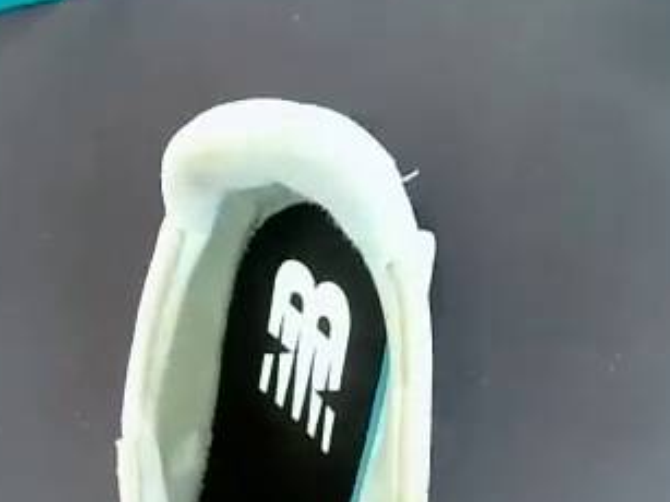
Input: Determine the distance from pixel x=44, y=116 to pixel x=175, y=361.
[A] 175 millimeters [B] 370 millimeters
Output: [A] 175 millimeters
Input: Guess how far pixel x=463, y=315 is from the lens.
[A] 339 millimeters [B] 188 millimeters
Output: [B] 188 millimeters
Input: Now find how far pixel x=463, y=315 is from pixel x=518, y=145.
[A] 168 millimeters [B] 83 millimeters
Output: [B] 83 millimeters
Input: Pixel x=518, y=145 is less than 80 millimeters from camera, true?
[A] No [B] Yes
Output: [A] No
Input: Determine the distance from pixel x=260, y=5 to pixel x=599, y=291.
[A] 373 millimeters [B] 116 millimeters [C] 667 millimeters [D] 208 millimeters
Output: [D] 208 millimeters
Input: Give me the depth of pixel x=175, y=361.
[A] 113 millimeters [B] 53 millimeters
Output: [A] 113 millimeters
